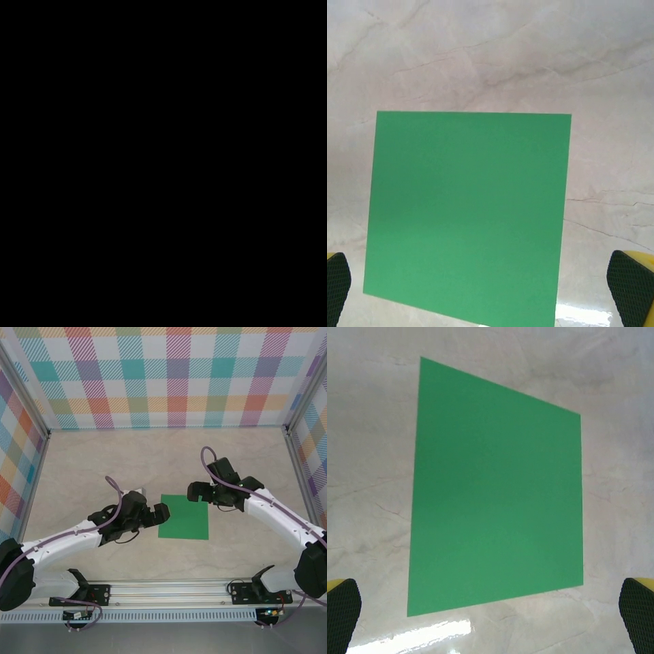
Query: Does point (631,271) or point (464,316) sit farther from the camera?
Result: Point (464,316) is the more distant one.
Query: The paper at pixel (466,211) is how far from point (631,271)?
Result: About 173mm, straight-line.
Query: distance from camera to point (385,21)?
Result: 271mm or so.
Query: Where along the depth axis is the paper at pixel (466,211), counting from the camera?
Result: Roughly 243mm from the viewpoint.
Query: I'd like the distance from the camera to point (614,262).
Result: It's about 91mm away.
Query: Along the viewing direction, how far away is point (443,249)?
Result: The depth is 248mm.
